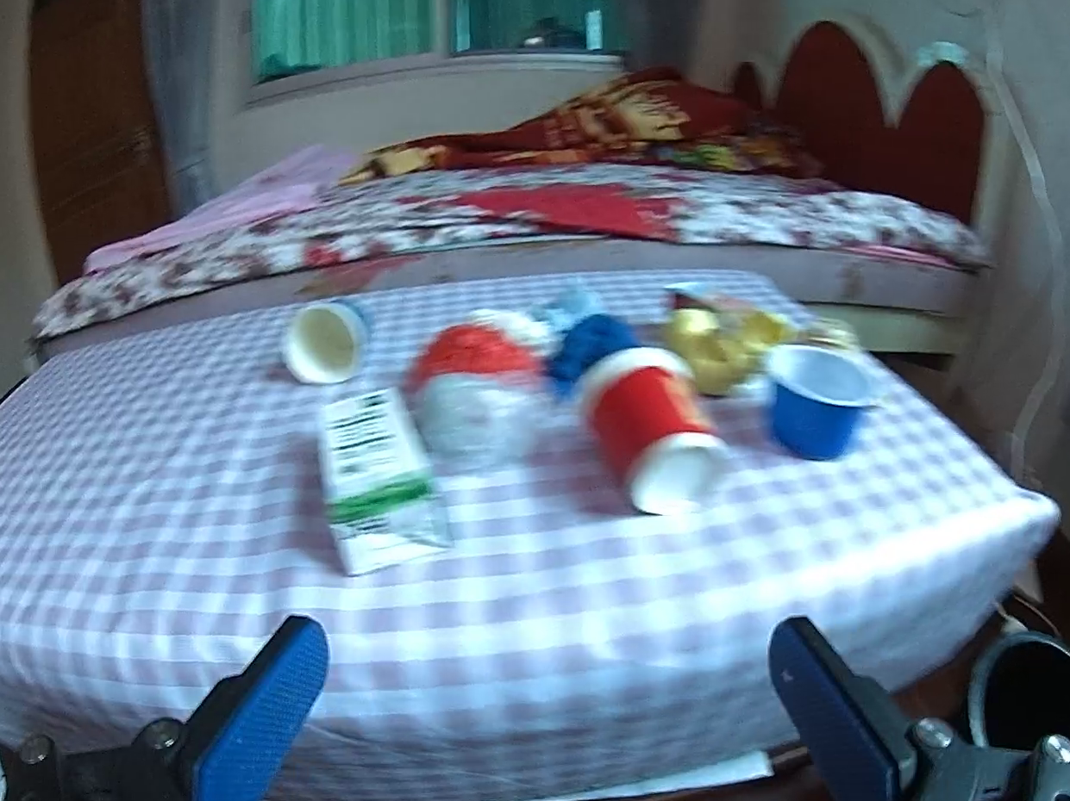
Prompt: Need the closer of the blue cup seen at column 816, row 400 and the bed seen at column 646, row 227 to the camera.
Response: blue cup

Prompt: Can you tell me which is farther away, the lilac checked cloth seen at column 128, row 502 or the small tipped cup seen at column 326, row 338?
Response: small tipped cup

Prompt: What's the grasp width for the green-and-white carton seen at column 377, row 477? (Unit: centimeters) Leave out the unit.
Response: 5.8

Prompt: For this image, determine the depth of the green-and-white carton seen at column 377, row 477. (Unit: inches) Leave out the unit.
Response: 10.2

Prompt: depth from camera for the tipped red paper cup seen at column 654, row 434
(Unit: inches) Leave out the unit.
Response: 10.5

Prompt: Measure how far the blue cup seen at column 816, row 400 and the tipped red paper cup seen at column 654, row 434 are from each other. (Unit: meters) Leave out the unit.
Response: 0.115

